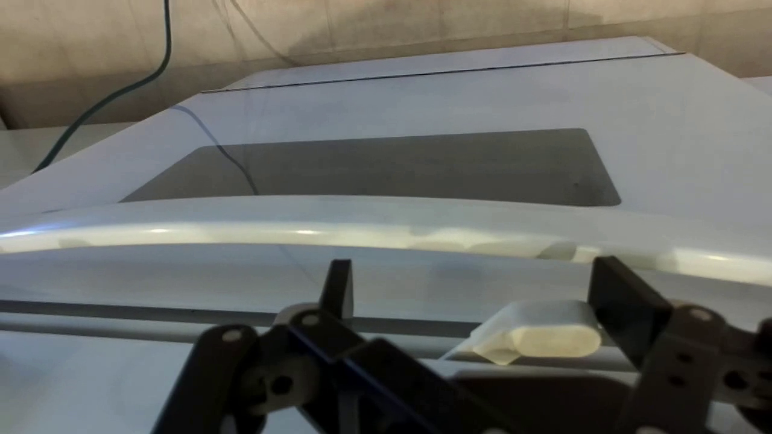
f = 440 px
**Question:** Give me the range from the camera to the white knob at 552,340. I need it in metres. Roughly is fine. Format: JSON
**Answer:** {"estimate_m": 0.16}

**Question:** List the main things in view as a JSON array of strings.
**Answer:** ["white appliance", "curved handle", "grey window panel", "white knob", "dark green cable", "black gripper", "beige tiled surface"]

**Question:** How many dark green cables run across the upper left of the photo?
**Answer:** One

**Question:** Tell me how wide the white knob at 552,340 is. I need it in metres. Roughly is fine. Format: JSON
**Answer:** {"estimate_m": 0.02}

**Question:** Find the real distance, not the image one, between the white knob at 552,340 and the curved oven door handle at 362,234. I need it in metres. Roughly is fine. Format: JSON
**Answer:** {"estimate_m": 0.09}

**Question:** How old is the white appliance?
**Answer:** Can't tell from the photo

